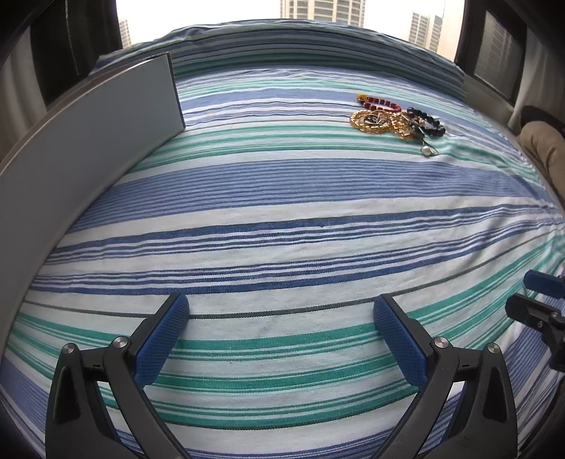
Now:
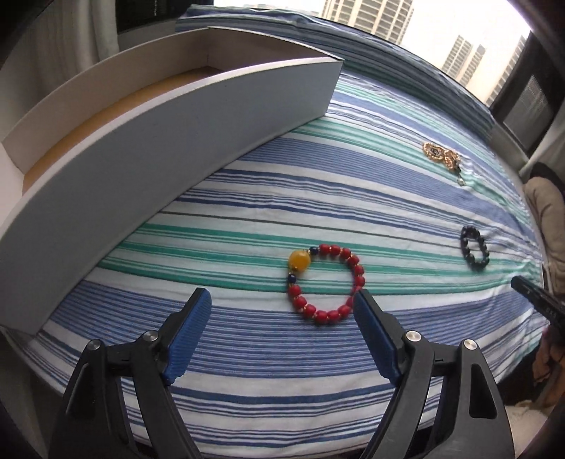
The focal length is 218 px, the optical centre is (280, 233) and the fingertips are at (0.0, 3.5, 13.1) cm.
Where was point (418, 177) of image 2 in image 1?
[329, 166]
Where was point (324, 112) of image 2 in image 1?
[181, 127]
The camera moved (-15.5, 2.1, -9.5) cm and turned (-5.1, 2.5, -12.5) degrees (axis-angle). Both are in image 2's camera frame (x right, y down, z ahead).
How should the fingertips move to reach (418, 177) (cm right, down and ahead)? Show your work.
In image 1: (329, 166)
Lens distortion: too large to triangulate
Estimated depth ≈ 26.6 cm
Right of the camera ≈ 20.2 cm
Down from the camera ≈ -8.3 cm
From the fingertips = (right, down, depth) − fingertips = (20.2, -8.3, 26.6) − (0.0, 3.5, 13.1) = (20.2, -11.8, 13.5) cm
If I closed now, would that point be between the fingertips? no
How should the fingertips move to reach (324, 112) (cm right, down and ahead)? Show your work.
In image 1: (181, 127)
Lens distortion: too large to triangulate
Estimated depth ≈ 28.1 cm
Right of the camera ≈ 6.4 cm
Down from the camera ≈ -17.8 cm
From the fingertips = (right, down, depth) − fingertips = (6.4, -17.8, 28.1) − (0.0, 3.5, 13.1) = (6.4, -21.3, 15.0) cm
If I closed now, would that point be between the fingertips? no
